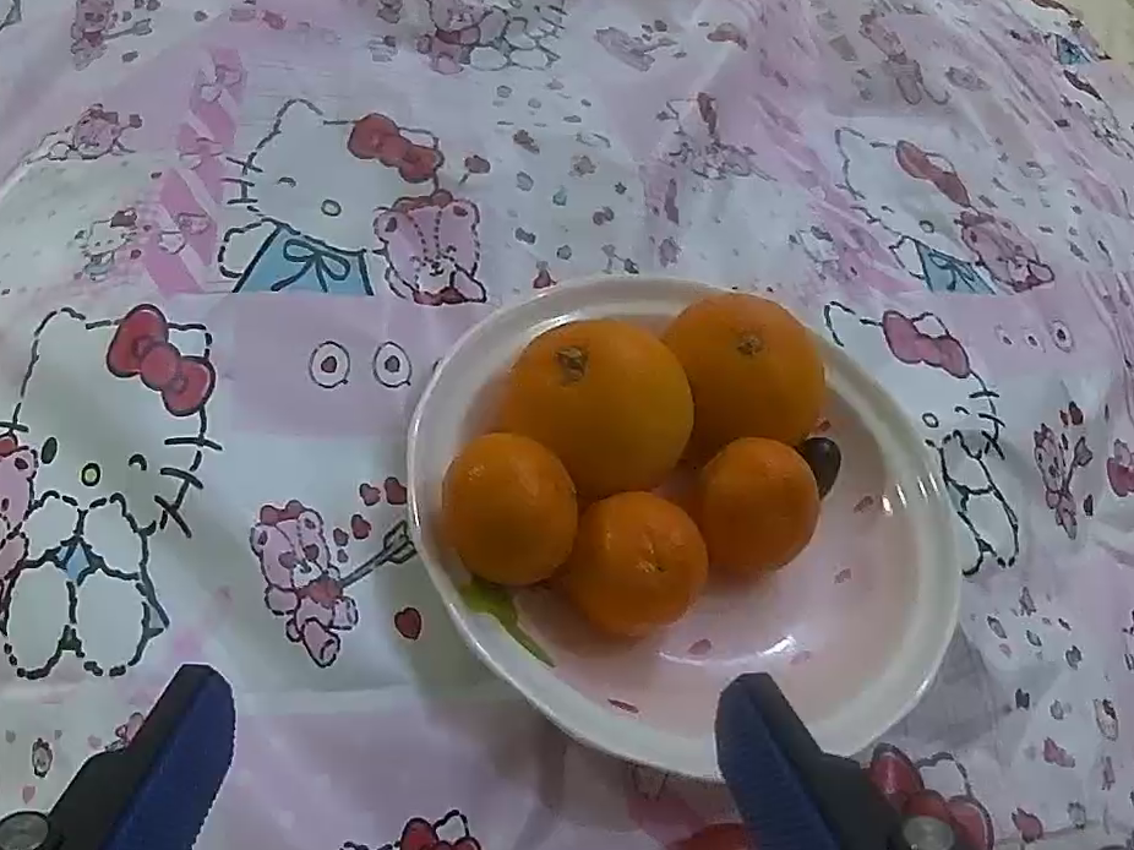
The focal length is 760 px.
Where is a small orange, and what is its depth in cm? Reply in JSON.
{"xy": [505, 495], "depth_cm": 20.4}
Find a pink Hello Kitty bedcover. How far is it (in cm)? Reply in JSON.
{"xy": [321, 91], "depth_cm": 34.0}
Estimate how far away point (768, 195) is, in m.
0.344
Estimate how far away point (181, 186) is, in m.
0.285
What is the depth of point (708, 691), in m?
0.220
